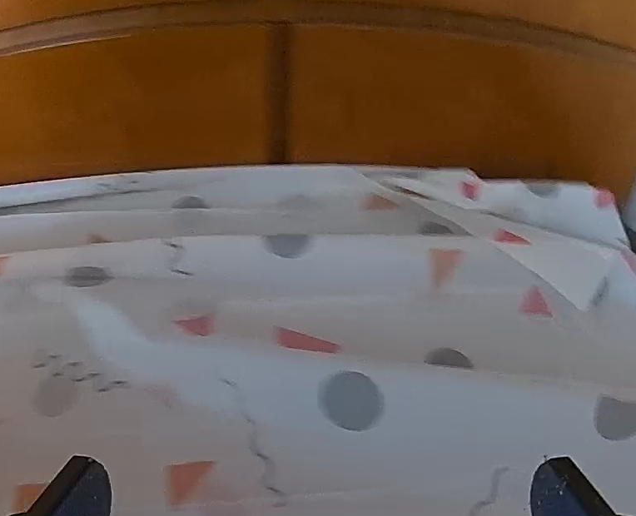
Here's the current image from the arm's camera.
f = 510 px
- Of the spot at (552,434) and the spot at (615,81), which lies nearer to the camera? Answer in a sentence.
- Depth-wise, of the spot at (552,434) and the spot at (615,81), the nearer is the spot at (552,434).
- What's the distance between the spot at (491,63) and the spot at (623,484)? Answer in a sentence.
- Going straight from the spot at (491,63) to the spot at (623,484) covers 33.8 centimetres.
- Depth-wise, the spot at (325,58) or the spot at (30,297): which comes first? Answer in a sentence.
- From the camera's viewpoint, the closer of the spot at (325,58) and the spot at (30,297) is the spot at (30,297).
